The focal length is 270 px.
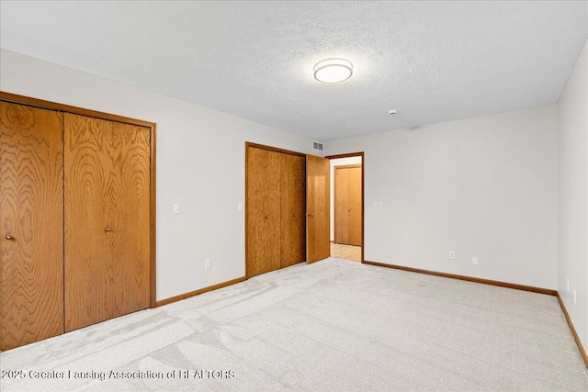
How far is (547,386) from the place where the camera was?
1737 millimetres

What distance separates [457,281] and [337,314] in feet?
7.44

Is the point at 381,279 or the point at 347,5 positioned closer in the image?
the point at 347,5

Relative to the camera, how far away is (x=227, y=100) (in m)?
3.24

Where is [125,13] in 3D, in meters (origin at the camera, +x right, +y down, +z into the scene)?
(-1.08, -1.17, 1.70)

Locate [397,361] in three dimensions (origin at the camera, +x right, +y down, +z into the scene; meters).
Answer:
(0.78, 1.25, 2.01)

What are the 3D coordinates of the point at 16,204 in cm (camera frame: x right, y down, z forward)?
(-226, 7, 217)

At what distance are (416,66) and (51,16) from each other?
9.00 ft

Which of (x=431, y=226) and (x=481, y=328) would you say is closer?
(x=481, y=328)

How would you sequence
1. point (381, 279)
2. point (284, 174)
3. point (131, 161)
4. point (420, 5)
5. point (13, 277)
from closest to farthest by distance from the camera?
point (420, 5) < point (13, 277) < point (131, 161) < point (381, 279) < point (284, 174)

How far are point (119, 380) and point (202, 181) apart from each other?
7.16 ft

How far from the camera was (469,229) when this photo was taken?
12.9 feet

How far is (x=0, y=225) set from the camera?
2105 millimetres

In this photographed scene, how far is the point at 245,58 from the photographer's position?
224 centimetres

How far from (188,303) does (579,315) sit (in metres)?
3.69

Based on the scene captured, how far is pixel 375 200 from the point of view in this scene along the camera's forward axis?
4.92m

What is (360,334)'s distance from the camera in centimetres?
239

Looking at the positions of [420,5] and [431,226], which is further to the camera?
[431,226]

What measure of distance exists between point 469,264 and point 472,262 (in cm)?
7

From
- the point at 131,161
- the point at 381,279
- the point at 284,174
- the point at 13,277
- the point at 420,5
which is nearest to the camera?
the point at 420,5

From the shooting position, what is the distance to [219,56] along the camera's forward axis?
221cm

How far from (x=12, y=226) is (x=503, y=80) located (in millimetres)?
4621

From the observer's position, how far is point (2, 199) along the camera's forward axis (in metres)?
2.10
